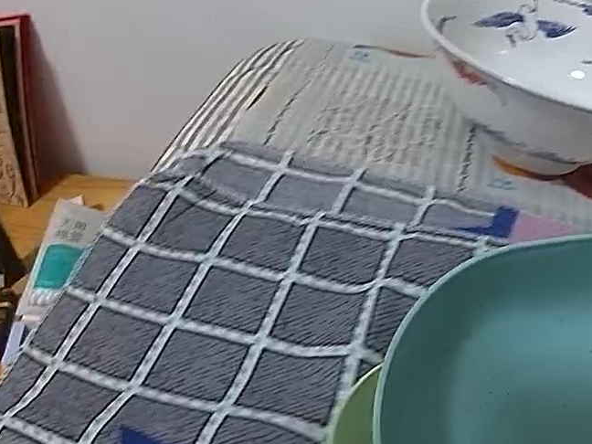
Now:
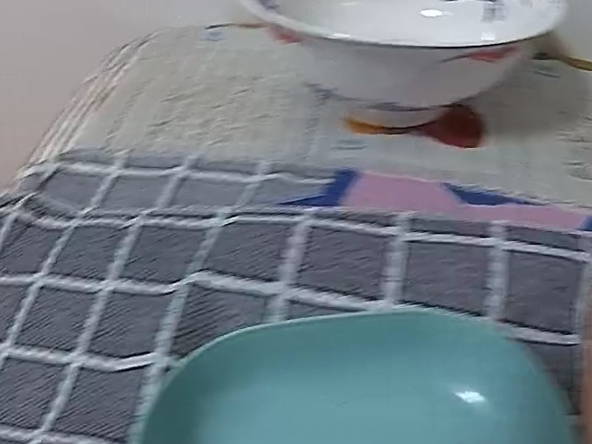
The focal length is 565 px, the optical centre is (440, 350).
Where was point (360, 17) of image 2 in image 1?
[514, 66]
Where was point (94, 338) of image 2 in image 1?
[277, 324]
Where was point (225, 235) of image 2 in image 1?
[405, 248]
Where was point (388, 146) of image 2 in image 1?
[536, 190]
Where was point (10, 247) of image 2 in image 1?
[171, 222]
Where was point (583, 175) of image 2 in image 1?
out of view
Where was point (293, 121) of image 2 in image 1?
[447, 153]
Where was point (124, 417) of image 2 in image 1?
[321, 400]
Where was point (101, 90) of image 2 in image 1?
[252, 88]
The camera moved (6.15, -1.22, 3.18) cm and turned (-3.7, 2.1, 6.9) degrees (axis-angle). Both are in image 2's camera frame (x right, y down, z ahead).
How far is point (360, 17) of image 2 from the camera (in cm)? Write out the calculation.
In image 1: (514, 66)
Lens distortion: too large to triangulate
Estimated depth ≈ 32.5 cm
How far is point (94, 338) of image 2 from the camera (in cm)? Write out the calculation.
In image 1: (277, 324)
Lens distortion: too large to triangulate
Estimated depth ≈ 19.8 cm
